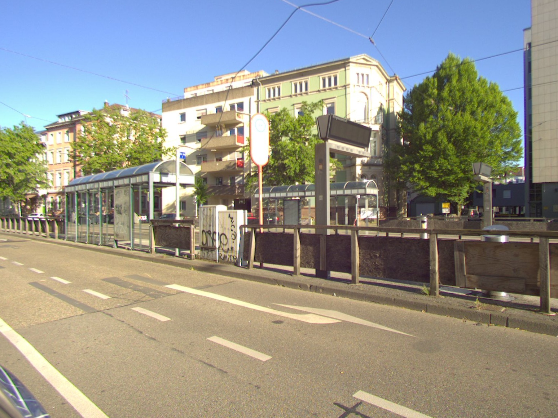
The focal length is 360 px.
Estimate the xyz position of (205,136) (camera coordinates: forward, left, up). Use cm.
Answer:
(4492, 902, 876)

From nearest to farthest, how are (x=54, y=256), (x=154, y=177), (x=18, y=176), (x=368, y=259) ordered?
(x=368, y=259) < (x=154, y=177) < (x=54, y=256) < (x=18, y=176)

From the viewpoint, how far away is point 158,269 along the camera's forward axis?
9403 millimetres

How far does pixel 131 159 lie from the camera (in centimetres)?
4900

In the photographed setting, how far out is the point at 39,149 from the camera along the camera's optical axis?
6426cm

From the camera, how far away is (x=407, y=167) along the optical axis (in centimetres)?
3021

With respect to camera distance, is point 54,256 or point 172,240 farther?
point 54,256

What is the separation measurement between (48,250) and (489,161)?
30755 mm

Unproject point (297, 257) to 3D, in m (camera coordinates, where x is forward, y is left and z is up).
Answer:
(7.31, -0.39, -0.96)

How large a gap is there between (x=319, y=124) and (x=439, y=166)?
24.8 metres

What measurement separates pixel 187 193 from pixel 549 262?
44585mm

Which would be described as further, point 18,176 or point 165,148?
point 18,176

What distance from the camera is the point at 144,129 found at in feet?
160

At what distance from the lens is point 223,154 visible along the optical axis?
142ft

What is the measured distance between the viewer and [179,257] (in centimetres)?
1070

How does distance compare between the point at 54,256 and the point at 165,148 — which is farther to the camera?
the point at 165,148

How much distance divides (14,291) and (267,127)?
19.7 feet

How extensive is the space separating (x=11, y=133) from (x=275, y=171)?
159ft

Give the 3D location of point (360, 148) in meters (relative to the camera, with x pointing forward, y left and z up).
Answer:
(8.10, -1.85, 1.34)

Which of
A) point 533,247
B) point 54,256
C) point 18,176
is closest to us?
point 533,247

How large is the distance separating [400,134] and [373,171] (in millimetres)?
6948

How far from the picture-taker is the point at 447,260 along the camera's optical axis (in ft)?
17.5

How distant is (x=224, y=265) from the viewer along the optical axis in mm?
8992
